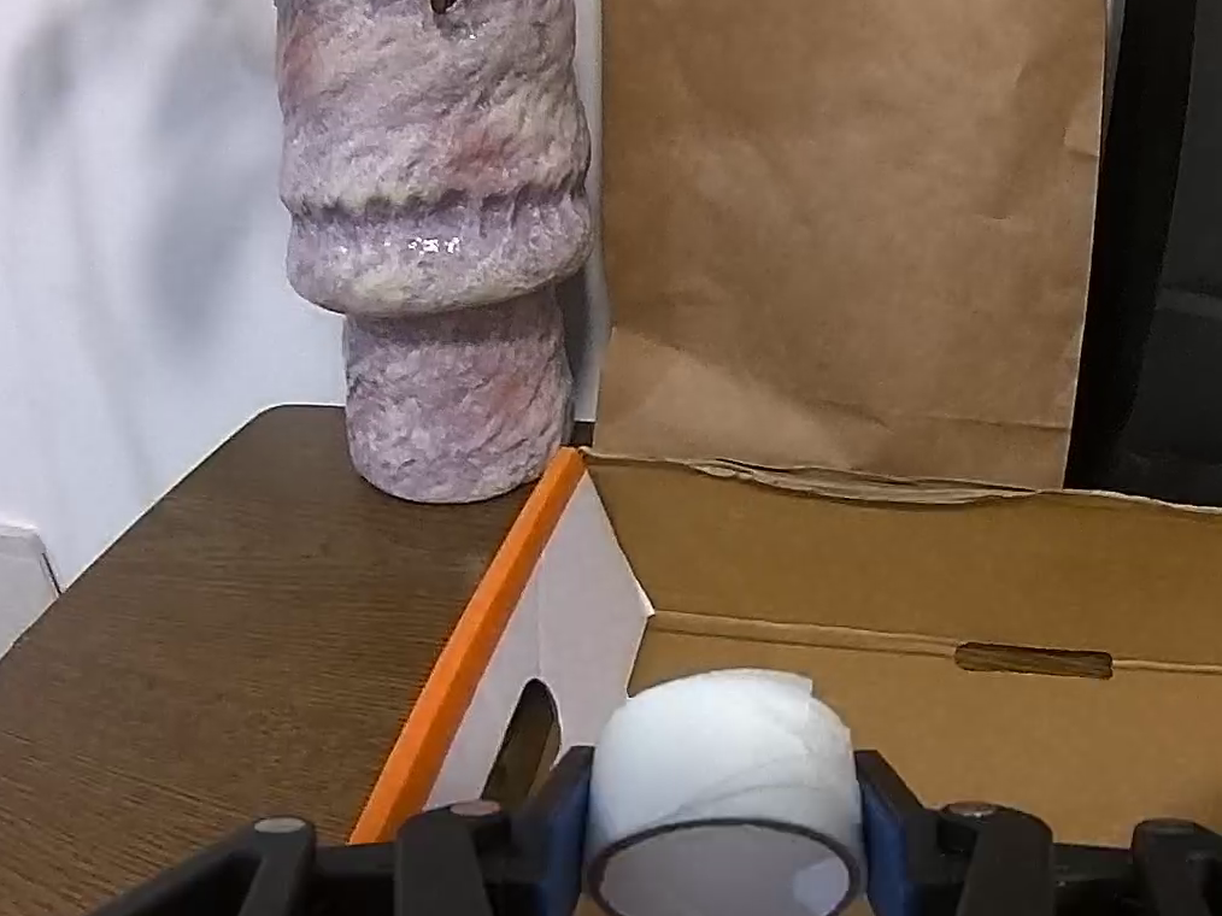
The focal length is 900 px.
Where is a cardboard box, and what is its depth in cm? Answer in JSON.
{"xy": [1097, 665], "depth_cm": 30.3}
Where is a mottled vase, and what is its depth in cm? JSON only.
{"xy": [434, 138], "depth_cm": 28.8}
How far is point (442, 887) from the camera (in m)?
0.08
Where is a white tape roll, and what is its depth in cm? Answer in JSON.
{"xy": [722, 828], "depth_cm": 12.1}
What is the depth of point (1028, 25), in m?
0.29
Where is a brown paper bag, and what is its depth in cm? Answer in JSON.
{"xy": [856, 77], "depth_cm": 30.8}
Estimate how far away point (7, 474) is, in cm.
59.9
